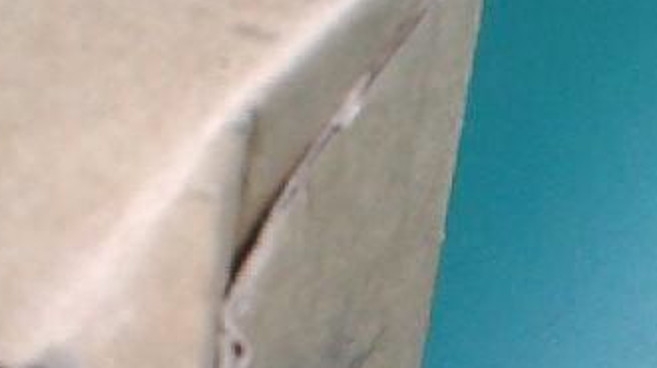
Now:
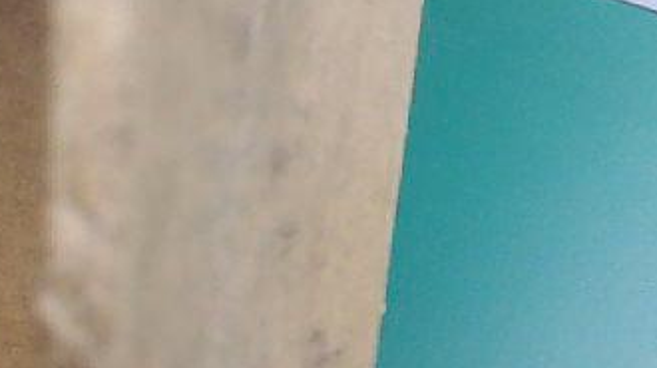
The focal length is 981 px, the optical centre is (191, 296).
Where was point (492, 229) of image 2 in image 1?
out of view
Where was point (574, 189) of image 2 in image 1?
out of view
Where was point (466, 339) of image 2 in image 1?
out of view
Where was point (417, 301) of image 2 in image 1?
out of view
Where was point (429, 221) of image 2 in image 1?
out of view
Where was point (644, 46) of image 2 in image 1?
out of view
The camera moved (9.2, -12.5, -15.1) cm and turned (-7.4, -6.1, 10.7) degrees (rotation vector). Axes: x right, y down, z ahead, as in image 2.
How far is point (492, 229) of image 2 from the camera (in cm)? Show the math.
Match in image 1: out of view, so can't triangulate
Estimated depth ≈ 45.5 cm
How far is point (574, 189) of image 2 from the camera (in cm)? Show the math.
Match in image 1: out of view, so can't triangulate
Estimated depth ≈ 45.2 cm
